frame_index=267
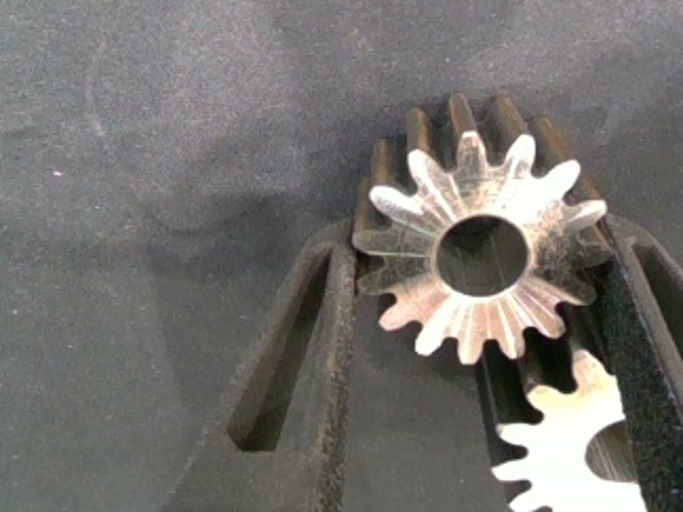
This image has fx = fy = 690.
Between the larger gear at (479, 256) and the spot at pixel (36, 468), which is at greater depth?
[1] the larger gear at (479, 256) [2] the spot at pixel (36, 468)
[2] the spot at pixel (36, 468)
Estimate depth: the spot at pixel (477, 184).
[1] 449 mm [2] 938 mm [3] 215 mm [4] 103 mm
[4] 103 mm
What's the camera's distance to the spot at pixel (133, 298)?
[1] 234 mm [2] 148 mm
[2] 148 mm
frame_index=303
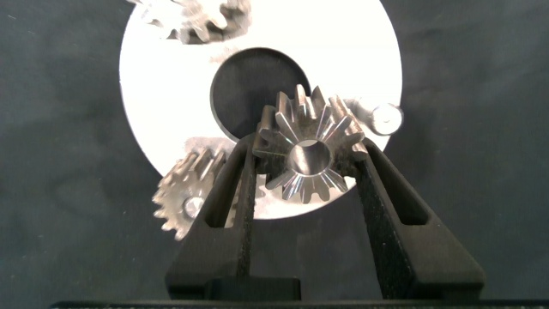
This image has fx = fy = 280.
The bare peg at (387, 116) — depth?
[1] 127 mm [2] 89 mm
[1] 127 mm
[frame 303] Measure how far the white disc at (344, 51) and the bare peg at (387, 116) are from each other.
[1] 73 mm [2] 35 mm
[2] 35 mm
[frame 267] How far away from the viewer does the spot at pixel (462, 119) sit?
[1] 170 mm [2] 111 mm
[2] 111 mm
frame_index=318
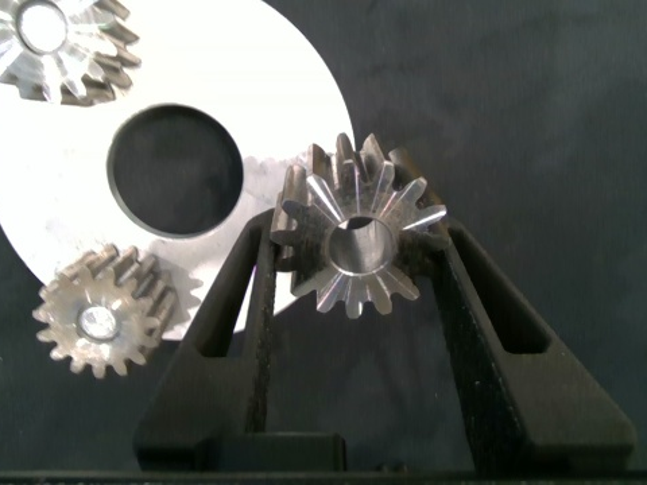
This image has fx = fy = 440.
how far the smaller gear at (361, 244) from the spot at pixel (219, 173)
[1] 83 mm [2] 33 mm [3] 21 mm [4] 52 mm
[1] 83 mm
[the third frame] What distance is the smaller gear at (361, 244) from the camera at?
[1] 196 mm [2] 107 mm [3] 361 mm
[2] 107 mm
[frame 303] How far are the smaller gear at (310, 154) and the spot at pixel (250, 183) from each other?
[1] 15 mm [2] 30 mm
[2] 30 mm
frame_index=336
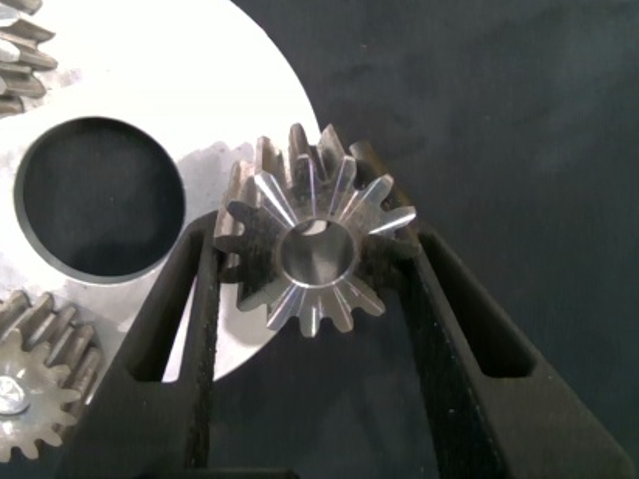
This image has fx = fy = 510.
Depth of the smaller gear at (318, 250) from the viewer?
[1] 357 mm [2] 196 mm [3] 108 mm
[3] 108 mm
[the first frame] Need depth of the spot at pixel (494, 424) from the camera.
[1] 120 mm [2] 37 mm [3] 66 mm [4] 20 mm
[1] 120 mm
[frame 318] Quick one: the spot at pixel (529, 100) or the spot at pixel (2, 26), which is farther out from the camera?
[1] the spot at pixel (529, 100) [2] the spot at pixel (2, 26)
[1] the spot at pixel (529, 100)
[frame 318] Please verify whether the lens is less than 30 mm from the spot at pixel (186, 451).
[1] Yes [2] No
[2] No
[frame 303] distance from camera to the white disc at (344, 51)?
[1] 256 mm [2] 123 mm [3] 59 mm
[2] 123 mm
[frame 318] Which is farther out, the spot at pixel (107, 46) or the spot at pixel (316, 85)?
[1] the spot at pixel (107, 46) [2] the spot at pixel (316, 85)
[2] the spot at pixel (316, 85)
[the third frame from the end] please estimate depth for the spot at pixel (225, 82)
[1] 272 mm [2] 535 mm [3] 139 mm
[3] 139 mm
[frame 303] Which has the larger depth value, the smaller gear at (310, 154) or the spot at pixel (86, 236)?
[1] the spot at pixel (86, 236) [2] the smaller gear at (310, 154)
[1] the spot at pixel (86, 236)
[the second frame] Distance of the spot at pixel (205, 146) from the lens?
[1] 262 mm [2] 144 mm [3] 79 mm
[2] 144 mm
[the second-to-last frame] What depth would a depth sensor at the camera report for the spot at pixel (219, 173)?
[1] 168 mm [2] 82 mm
[1] 168 mm
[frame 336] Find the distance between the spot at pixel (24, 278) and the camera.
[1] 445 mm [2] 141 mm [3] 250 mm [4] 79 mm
[2] 141 mm
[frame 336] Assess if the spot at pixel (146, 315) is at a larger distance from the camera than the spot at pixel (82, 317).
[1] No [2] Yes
[1] No
